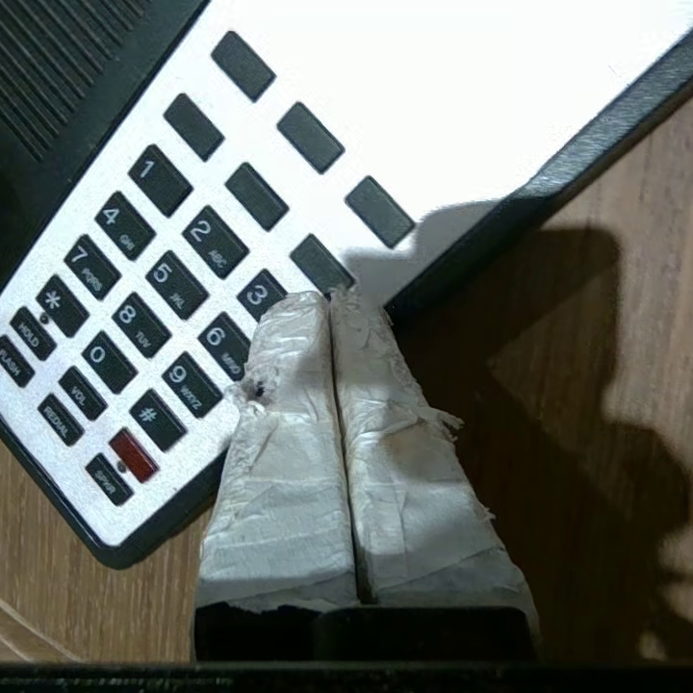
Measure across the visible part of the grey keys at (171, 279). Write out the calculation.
True size ≈ 1.5 cm
Edge pixels: (156, 263), (197, 308)
Size in pixels = √((197 − 156)² + (308 − 263)²) = 61 px
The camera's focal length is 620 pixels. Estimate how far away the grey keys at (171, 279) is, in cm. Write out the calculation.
Distance = focal length × true size / size in pixels = 620 × 1.5 / 61 = 15.2 cm
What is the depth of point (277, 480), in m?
0.075
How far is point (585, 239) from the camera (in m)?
0.153
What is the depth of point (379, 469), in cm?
7.6
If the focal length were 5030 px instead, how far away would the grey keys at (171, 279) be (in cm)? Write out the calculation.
Distance = focal length × true size / size in pixels = 5030 × 1.5 / 61 = 123.7 cm
